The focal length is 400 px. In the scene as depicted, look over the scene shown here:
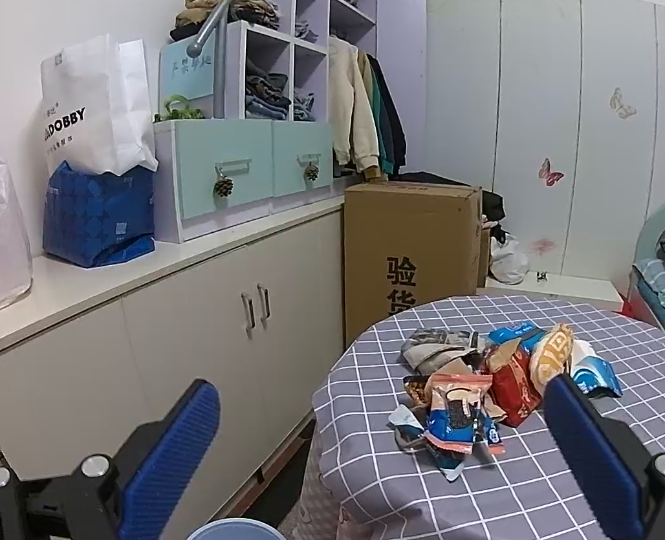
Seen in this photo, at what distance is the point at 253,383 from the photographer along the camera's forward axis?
3.475 feet

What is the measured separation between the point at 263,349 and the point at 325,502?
60.1cm

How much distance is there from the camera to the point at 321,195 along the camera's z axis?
4.771ft

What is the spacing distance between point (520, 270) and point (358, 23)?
1417mm

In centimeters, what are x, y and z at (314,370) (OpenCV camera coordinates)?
(-6.9, 35.6, 138.0)

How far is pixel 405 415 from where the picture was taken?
388 mm

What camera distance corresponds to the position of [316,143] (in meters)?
1.36

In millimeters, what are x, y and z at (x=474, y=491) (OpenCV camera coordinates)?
(120, 198, 297)

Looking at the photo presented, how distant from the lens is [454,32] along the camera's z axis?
1.63 metres

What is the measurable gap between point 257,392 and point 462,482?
0.85m

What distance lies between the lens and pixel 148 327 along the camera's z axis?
2.366 feet

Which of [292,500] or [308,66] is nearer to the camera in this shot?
[292,500]

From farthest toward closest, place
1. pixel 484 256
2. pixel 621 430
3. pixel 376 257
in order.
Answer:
pixel 484 256 > pixel 376 257 > pixel 621 430

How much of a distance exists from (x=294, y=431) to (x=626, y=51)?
7.135 feet

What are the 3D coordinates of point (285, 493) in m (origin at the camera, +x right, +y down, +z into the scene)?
(-0.163, 0.690, 1.096)

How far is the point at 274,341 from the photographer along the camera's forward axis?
113.3 cm

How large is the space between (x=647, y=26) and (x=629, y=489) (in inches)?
85.05

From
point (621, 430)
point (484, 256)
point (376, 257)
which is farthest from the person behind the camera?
point (484, 256)

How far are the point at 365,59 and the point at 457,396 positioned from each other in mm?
1522

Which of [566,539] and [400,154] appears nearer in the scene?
[566,539]

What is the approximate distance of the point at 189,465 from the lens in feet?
0.30

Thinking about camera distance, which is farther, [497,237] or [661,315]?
[497,237]

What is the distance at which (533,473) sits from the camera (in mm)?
304
